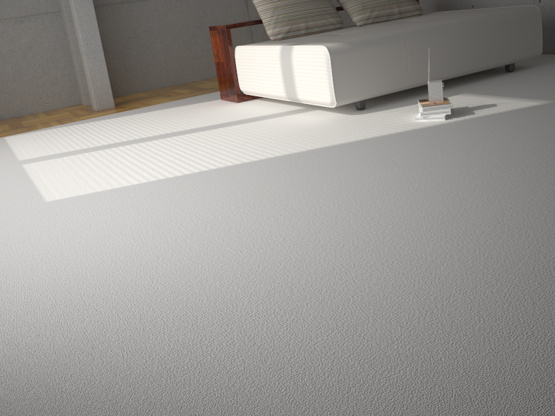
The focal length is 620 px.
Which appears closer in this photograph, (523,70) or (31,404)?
(31,404)

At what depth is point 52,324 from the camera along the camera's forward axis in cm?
197

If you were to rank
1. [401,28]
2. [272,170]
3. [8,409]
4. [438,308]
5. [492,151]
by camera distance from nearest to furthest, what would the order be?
1. [8,409]
2. [438,308]
3. [492,151]
4. [272,170]
5. [401,28]

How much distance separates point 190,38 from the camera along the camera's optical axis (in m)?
7.75

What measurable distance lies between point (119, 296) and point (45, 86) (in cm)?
570

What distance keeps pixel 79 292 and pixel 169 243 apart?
439 millimetres

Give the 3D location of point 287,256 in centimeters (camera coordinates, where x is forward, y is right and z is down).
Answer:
(221, 3, 17)

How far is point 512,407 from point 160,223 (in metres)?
1.79

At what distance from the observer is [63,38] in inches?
277

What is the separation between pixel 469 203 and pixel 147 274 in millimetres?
1261

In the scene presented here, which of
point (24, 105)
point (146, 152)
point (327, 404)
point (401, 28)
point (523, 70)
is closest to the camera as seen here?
point (327, 404)

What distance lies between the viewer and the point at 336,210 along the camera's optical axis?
2576 mm

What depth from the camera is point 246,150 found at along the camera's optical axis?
3828mm

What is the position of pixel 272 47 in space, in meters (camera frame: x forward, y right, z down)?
(4.87, -0.04, -1.29)

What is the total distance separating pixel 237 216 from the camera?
8.82ft

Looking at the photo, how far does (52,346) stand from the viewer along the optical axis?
1.84m

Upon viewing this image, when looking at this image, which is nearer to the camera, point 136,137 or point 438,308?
point 438,308

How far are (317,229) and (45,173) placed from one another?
2.34m

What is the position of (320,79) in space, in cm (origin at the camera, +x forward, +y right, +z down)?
(433, 30, -92)

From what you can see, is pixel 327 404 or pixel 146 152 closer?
pixel 327 404

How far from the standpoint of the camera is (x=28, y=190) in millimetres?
3661

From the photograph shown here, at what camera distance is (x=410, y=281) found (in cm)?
190

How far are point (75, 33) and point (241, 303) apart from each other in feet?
18.9
